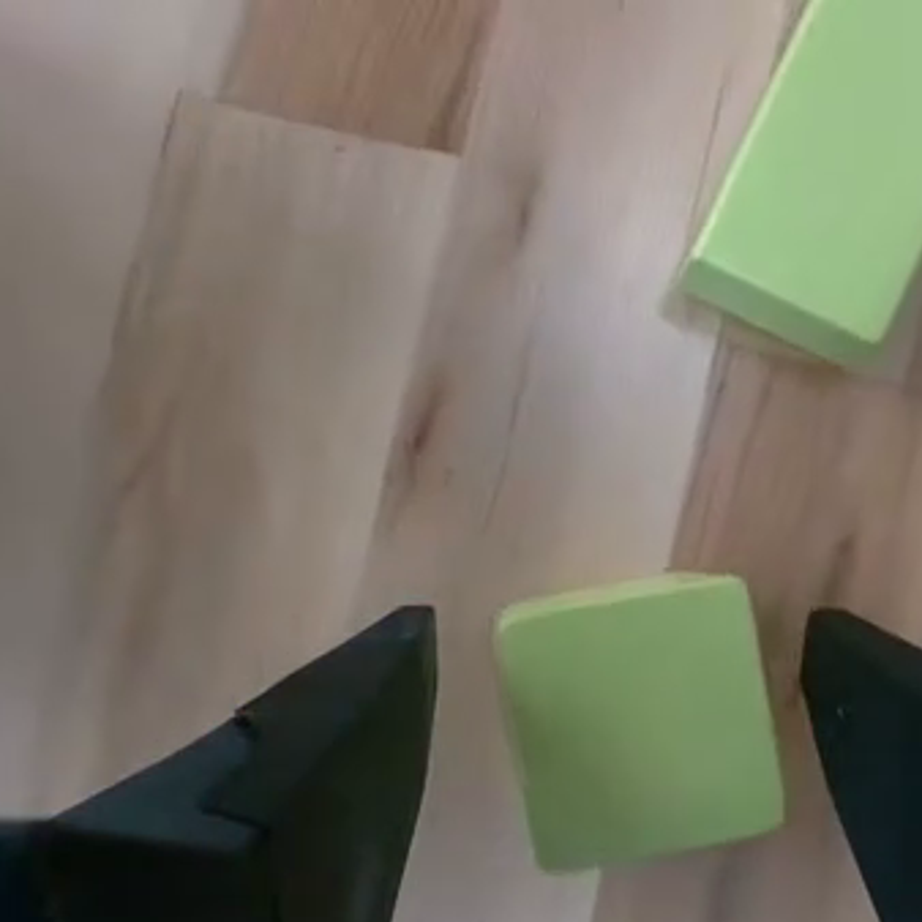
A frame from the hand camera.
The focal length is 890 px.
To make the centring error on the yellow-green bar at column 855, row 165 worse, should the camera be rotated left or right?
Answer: Left.
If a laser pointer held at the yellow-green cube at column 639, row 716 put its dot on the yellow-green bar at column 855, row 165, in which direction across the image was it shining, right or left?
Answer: Right.
